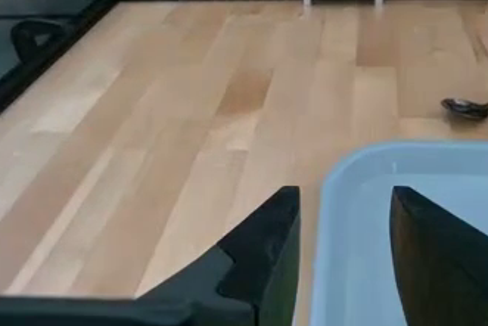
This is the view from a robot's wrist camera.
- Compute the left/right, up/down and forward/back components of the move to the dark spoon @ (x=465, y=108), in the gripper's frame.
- Move 15 cm to the right, 9 cm down and 35 cm forward.
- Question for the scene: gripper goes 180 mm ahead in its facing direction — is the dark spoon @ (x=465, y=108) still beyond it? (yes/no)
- Yes
